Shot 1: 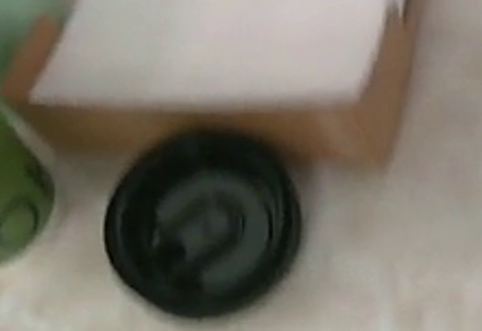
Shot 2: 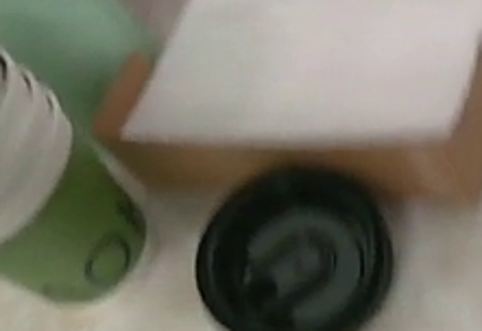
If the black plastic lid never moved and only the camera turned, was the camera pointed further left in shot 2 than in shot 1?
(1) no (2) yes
(2)
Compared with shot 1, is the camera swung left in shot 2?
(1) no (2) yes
(2)
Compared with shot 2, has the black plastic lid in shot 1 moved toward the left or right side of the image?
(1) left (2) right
(1)
